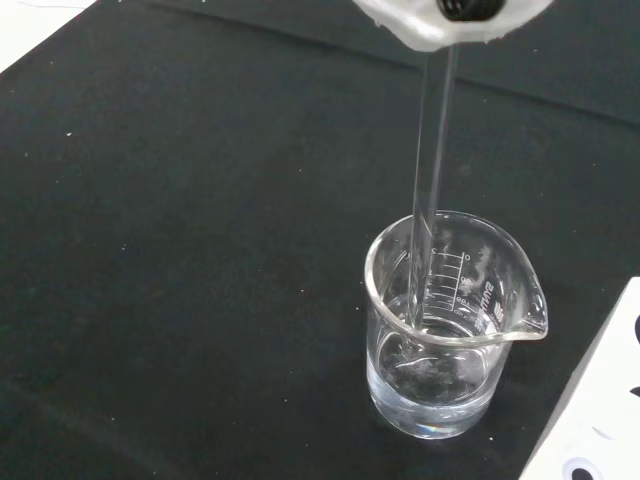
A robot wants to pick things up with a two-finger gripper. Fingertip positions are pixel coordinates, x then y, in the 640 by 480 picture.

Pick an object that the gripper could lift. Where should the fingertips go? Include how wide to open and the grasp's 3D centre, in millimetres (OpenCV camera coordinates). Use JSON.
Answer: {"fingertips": [[349, 285], [554, 330]], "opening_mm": 90, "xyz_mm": [55, 29, 271]}

